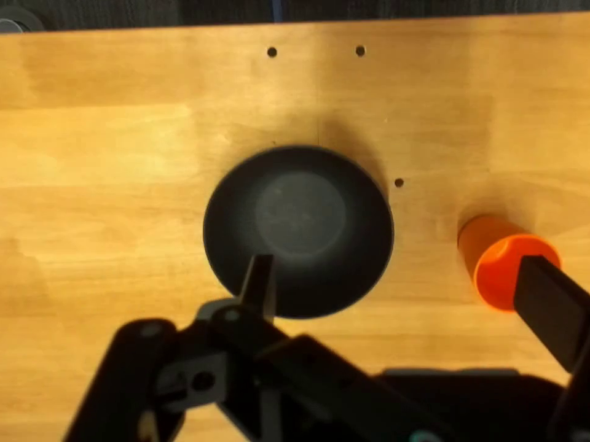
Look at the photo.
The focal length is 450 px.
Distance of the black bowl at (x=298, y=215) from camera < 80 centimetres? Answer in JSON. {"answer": true}
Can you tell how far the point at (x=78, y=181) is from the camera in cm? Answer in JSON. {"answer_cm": 47.7}
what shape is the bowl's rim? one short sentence The bowl's rim is round.
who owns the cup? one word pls Unknown
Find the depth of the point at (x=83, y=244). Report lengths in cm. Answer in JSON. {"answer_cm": 50.2}
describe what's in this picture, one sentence A black bowl and an orange cup sit on a light wooden table, with dark gripper parts in view along the bottom and right.
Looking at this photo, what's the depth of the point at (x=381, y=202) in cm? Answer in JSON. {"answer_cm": 40.7}
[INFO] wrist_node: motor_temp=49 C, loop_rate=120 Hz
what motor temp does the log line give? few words 49 C
